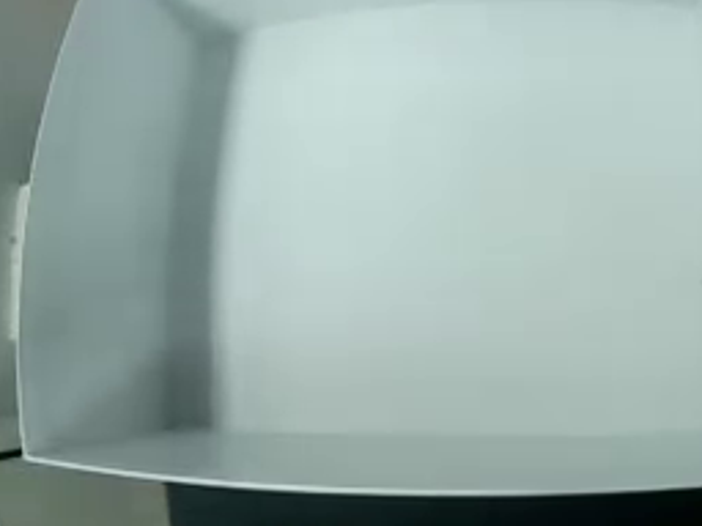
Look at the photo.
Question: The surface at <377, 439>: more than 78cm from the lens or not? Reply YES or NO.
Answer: NO

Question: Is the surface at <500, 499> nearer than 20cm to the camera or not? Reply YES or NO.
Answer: NO

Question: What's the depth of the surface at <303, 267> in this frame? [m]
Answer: 0.38

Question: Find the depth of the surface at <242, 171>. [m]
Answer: 0.40

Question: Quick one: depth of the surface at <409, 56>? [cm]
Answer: 38

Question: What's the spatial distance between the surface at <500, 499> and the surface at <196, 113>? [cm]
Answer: 35

